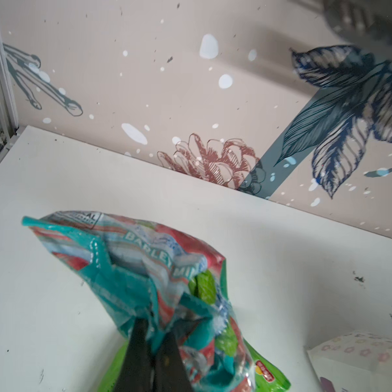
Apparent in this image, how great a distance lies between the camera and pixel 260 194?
0.608 m

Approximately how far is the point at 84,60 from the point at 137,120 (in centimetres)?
13.7

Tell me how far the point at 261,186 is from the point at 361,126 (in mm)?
208

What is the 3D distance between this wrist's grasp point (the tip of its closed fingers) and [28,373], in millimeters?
266

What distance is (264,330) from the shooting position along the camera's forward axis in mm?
402

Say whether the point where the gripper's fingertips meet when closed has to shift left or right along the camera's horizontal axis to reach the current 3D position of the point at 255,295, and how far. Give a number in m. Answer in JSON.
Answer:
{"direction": "right", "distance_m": 0.120}

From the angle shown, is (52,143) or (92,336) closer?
(92,336)

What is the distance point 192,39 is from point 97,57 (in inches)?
6.17

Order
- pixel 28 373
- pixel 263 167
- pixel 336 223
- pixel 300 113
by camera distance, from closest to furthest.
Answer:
pixel 28 373
pixel 300 113
pixel 263 167
pixel 336 223

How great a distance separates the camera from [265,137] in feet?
1.600

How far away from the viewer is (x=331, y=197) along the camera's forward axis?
626 mm

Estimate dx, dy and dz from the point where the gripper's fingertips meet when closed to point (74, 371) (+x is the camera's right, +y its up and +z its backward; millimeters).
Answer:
(-129, -155, -156)

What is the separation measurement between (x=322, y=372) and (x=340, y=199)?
15.12 inches

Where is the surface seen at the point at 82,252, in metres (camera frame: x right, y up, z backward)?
(-0.049, -0.023, -0.087)

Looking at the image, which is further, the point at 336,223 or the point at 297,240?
the point at 336,223

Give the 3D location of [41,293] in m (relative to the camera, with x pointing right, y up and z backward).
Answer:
(-0.214, -0.128, -0.271)

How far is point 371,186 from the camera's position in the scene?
0.602 m

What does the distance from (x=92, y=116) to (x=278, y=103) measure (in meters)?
0.355

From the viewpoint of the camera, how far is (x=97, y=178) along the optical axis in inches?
16.08

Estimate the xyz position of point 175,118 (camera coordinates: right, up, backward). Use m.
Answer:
(-0.044, 0.145, -0.436)

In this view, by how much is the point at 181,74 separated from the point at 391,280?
64.8 cm

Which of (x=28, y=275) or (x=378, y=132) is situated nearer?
(x=28, y=275)

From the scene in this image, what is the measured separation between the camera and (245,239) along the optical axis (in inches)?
19.42

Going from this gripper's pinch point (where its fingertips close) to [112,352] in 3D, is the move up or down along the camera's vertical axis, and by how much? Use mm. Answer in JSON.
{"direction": "down", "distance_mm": 147}

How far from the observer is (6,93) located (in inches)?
13.92

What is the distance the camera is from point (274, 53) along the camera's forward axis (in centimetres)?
37.2

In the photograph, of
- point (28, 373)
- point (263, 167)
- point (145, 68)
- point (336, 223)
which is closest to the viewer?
point (28, 373)
